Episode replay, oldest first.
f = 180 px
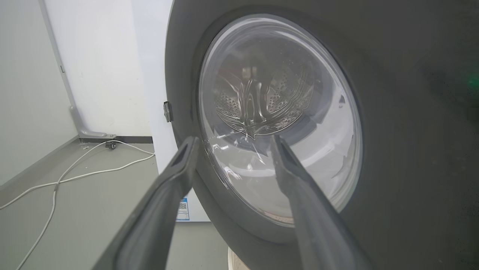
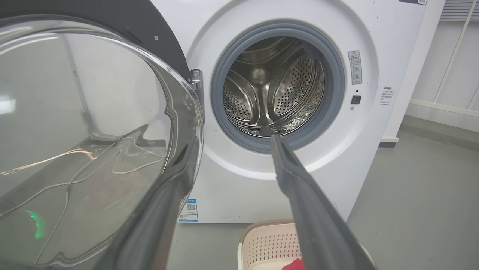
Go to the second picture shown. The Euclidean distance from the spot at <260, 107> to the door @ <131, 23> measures 0.683 m.
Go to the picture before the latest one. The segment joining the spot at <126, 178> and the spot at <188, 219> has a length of 0.445 m.
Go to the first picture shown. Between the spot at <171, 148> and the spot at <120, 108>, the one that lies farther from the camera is the spot at <120, 108>.
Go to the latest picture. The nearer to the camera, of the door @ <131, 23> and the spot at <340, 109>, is the door @ <131, 23>.
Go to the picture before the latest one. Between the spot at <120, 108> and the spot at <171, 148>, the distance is 0.762 m.
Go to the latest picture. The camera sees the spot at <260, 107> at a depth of 0.882 m.
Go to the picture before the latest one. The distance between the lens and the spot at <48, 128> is 0.880 m.
